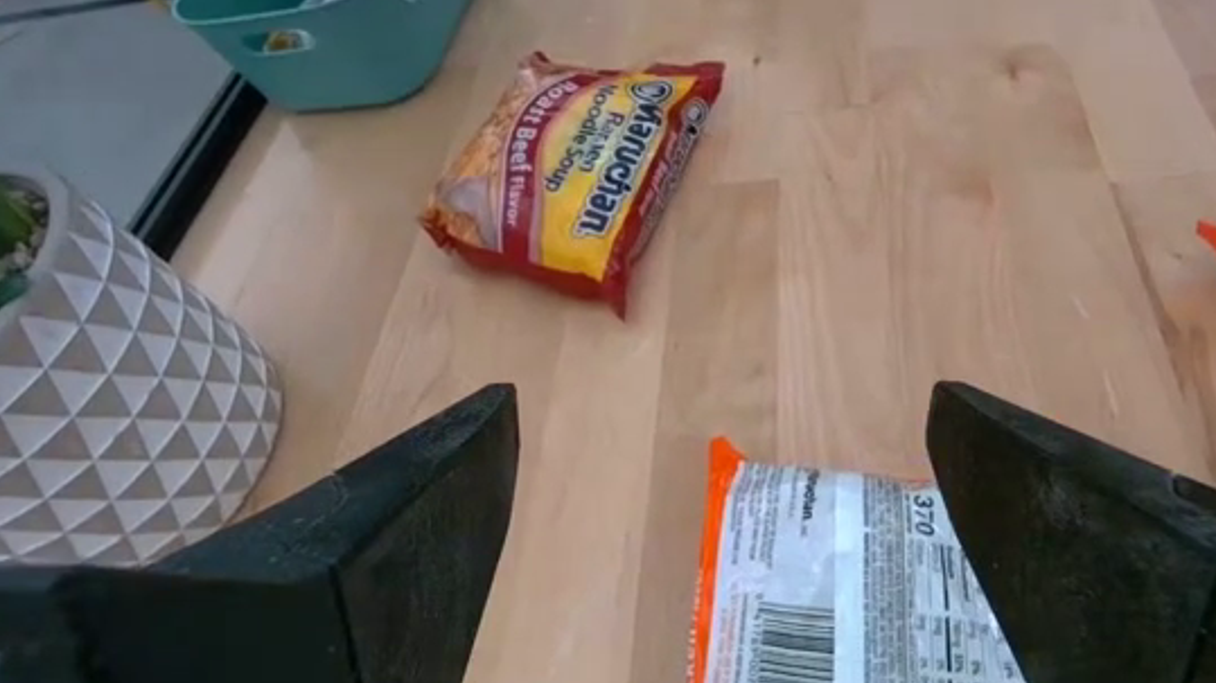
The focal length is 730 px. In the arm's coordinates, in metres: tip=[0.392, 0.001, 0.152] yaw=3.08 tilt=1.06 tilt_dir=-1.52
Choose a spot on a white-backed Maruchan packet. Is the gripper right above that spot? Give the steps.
White-backed Maruchan packet: at (851, 587)
Going straight down, the gripper lands at: (792, 648)
Offset right in the picture ~ 0.018 m
Offset up in the picture ~ 0.014 m
Picture right, in the arm's axes = (cos(yaw), sin(yaw)) = (cos(3.08), sin(3.08)) = (-0.998, 0.062)
Picture up, in the arm's axes = (-sin(yaw), cos(yaw)) = (-0.062, -0.998)
Move = offset right * picture right + offset up * picture up = 0.018 * (-0.998, 0.062) + 0.014 * (-0.062, -0.998) = (-0.019, -0.013) m
Goal = tip + move = (0.392, 0.001) + (-0.019, -0.013) = (0.373, -0.012) m
Distance to move = sqrt((-0.019)**2 + (-0.013)**2) = 0.023 m
Lined up (within 0.02 m)? 0.023 >= 0.02, so no
